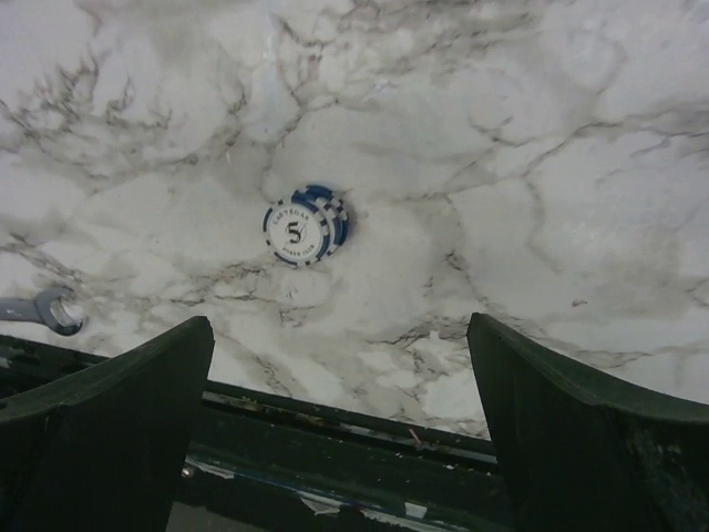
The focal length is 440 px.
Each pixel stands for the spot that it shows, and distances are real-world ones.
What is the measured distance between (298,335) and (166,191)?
0.426 ft

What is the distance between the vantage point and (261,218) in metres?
0.272

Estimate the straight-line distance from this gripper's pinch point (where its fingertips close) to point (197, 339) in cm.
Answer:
4.6

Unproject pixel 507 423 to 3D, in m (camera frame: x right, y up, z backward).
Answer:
(0.038, -0.040, -0.110)

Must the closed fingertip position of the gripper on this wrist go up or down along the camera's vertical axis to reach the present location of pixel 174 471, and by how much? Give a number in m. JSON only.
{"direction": "down", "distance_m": 0.035}

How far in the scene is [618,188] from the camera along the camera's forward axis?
208 millimetres

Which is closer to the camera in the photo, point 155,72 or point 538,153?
point 538,153

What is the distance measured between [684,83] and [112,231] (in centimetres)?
34.7

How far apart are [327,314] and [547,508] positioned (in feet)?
0.677

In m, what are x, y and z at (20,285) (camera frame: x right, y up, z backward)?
(-0.288, -0.015, -0.367)

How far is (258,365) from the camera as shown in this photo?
1.051 feet

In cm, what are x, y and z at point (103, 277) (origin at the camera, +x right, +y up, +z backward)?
(-19.7, -0.7, -33.4)

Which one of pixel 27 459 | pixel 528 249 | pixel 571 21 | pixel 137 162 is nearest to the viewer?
pixel 27 459

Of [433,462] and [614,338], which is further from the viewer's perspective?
[433,462]

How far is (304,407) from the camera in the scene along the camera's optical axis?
1.066ft

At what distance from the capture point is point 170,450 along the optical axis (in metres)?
0.113

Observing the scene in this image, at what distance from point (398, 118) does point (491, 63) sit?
0.167 ft

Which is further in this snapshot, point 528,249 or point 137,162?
point 137,162

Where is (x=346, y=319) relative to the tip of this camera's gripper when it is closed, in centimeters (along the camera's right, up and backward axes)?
(-0.1, -1.4, -13.3)

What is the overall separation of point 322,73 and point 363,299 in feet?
0.433

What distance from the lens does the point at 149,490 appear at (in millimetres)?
102

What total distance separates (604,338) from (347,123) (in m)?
0.183

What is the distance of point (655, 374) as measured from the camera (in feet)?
0.775

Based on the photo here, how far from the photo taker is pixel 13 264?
359 mm

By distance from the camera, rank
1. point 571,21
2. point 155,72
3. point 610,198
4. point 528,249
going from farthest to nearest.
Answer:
point 155,72
point 528,249
point 610,198
point 571,21

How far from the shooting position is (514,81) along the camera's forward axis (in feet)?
0.670

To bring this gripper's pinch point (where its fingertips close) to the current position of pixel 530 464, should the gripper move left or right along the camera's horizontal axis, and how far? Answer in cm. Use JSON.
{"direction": "right", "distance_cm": 4.5}
